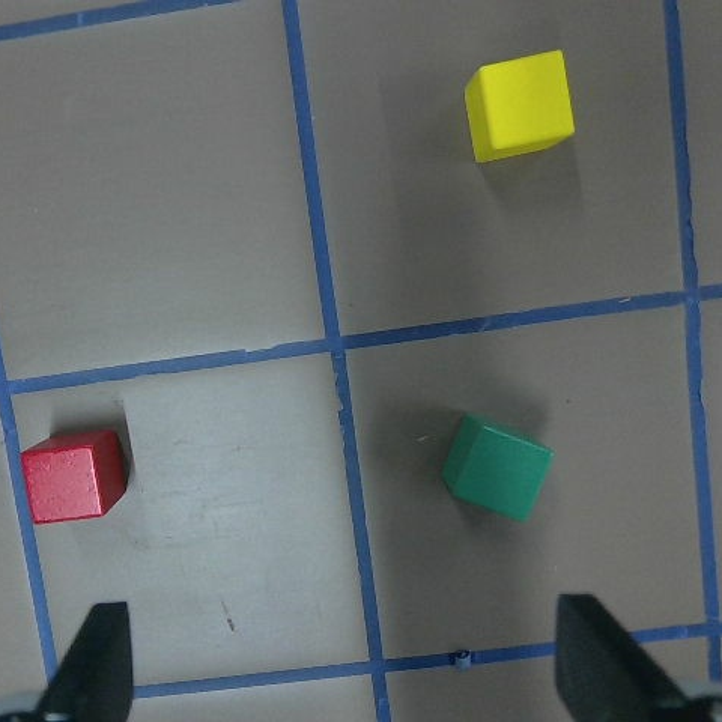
Taking the top-left corner as the origin, which would have the minimum y pixel coordinate, the green cube at (495,470) or the yellow cube at (518,98)?
a: the green cube
b: the yellow cube
b
Suppose the red block at (74,473) and the yellow cube at (518,98) swapped spots. In the image, which side of the red block at (74,473) would the yellow cube at (518,98) then be on: left or right?
a: right
b: left
b
Sliding the green cube at (495,470) straight sideways in the image until it meets the red block at (74,473), which direction would it travel: left or right?
a: left
b: right
a
If objects were handed over in order from the top of the image to the bottom, which of the yellow cube at (518,98) or the green cube at (495,470) would be handed over first?
a: the green cube
b: the yellow cube
b
